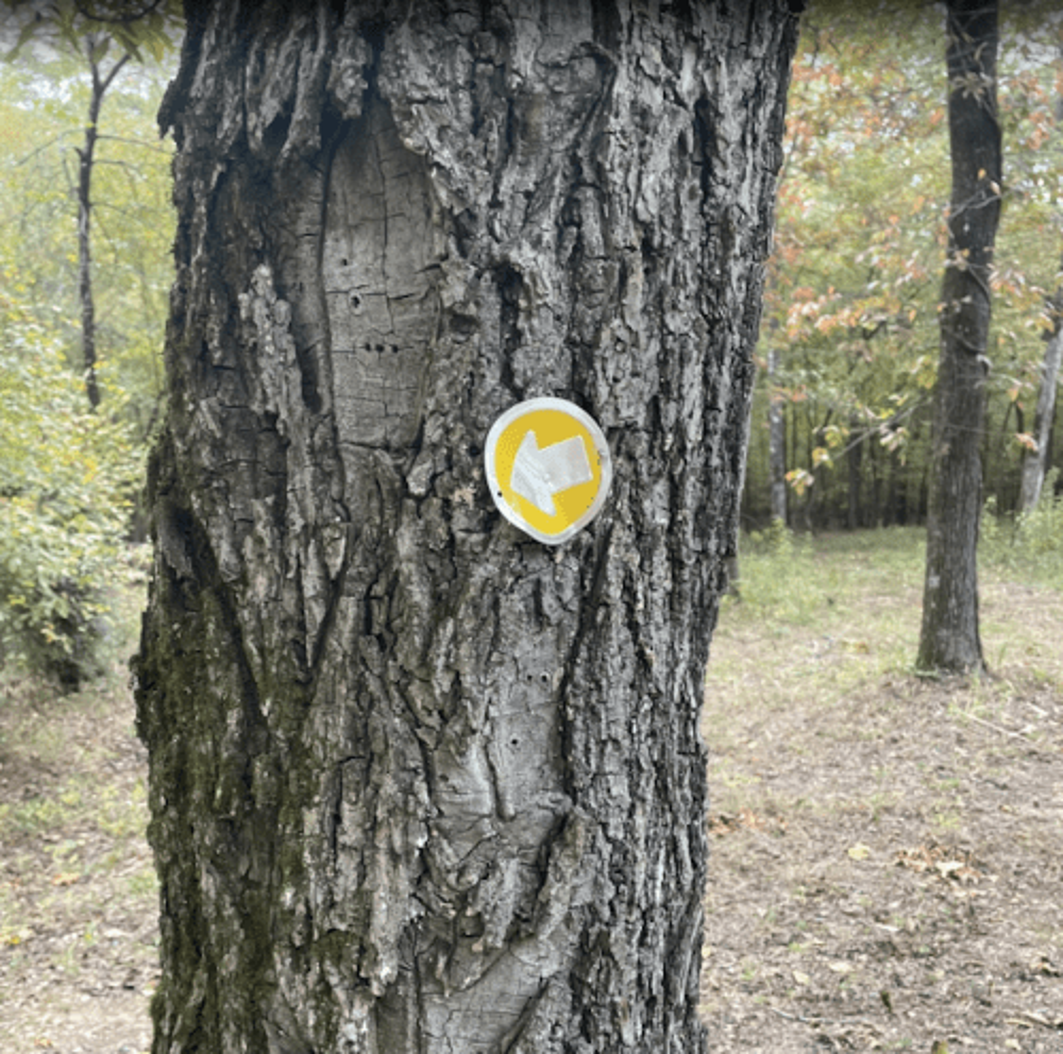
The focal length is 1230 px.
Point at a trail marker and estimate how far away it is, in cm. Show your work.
Position in the image: (547, 468)
Edges: (532, 400), (564, 540)
Size in pixels = sqrt((564 - 532)**2 + (540 - 400)**2) = 144 px
Real size ~ 10.0 cm
Distance = focal length * real size / size in pixels = 1230 * 10.0 / 144 = 85.4 cm
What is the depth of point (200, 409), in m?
0.869
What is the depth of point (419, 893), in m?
0.868
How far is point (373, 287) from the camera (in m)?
0.860
